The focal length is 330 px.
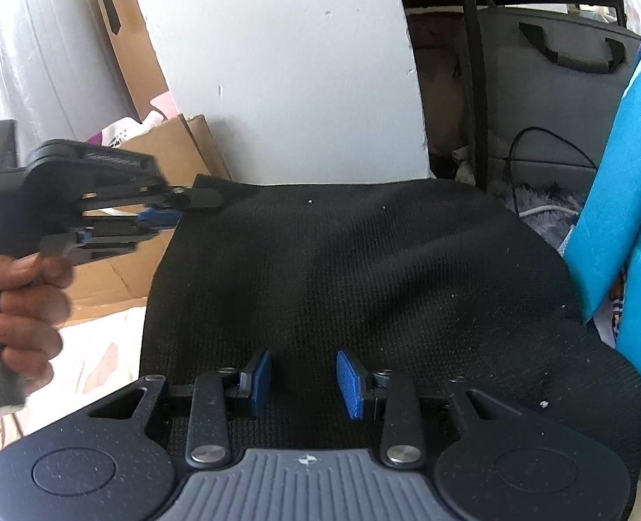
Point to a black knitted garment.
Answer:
(357, 280)

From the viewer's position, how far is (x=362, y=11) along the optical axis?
232 mm

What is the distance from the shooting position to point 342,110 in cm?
28.8

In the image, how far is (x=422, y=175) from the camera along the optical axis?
1.062 feet

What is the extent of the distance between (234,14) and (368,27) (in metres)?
0.119

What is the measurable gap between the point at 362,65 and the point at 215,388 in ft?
0.944

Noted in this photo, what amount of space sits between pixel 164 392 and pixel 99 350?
384mm

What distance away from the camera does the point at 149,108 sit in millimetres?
543

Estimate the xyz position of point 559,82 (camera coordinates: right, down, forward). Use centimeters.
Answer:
(35.0, -26.6, 34.0)

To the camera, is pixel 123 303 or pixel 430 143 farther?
pixel 430 143

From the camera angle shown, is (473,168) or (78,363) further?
(473,168)

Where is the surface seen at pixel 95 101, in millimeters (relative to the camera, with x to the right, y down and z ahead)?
(-448, -332, 502)

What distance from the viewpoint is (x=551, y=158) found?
40.4 centimetres

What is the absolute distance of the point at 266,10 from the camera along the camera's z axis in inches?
9.09

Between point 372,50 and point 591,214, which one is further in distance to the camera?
point 372,50

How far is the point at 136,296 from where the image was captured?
424mm

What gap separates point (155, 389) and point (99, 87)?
0.717 meters

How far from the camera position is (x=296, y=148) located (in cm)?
31.0
